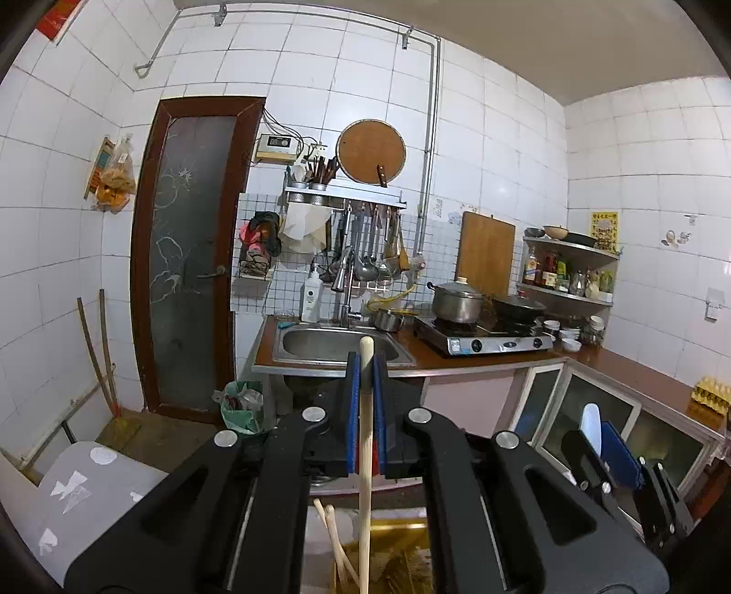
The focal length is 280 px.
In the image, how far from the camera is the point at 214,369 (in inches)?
53.55

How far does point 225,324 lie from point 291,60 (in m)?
1.498

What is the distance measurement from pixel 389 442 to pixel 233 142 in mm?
1508

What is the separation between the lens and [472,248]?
156.8 cm

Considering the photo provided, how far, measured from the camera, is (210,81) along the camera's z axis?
41.06 inches

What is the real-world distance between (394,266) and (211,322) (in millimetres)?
998

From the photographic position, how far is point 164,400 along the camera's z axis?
132.5cm

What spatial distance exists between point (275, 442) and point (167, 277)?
154.6 centimetres

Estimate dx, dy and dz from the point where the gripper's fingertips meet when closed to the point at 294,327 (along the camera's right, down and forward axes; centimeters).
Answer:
(-31.8, 12.9, 109.8)

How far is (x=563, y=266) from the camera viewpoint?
5.152 feet

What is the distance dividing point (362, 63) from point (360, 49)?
121 millimetres

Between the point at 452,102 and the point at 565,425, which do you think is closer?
the point at 565,425

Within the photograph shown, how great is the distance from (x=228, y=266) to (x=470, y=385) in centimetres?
126.5

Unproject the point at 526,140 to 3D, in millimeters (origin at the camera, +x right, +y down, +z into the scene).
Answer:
(1165, -1091, 1590)

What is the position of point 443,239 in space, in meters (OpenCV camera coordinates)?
(0.436, -0.289, 1.532)

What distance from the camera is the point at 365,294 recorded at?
4.683 feet

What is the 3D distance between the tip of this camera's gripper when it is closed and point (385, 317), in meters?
1.286

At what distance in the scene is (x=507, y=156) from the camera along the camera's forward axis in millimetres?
1566

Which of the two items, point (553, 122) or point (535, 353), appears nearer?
point (535, 353)

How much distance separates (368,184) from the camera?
1362 mm

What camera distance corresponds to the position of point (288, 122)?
1213mm

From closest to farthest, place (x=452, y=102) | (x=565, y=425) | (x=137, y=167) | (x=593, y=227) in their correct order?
1. (x=137, y=167)
2. (x=565, y=425)
3. (x=452, y=102)
4. (x=593, y=227)

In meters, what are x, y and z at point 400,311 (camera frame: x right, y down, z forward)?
(0.183, 0.107, 1.480)

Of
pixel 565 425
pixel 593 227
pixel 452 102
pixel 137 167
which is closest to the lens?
pixel 137 167

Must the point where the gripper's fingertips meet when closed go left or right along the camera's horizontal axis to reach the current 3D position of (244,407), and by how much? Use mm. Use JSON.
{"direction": "left", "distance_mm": 533}

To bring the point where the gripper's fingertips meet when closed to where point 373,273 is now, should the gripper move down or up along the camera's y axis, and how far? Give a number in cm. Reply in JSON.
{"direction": "up", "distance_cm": 12.2}

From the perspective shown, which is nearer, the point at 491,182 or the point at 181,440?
the point at 181,440
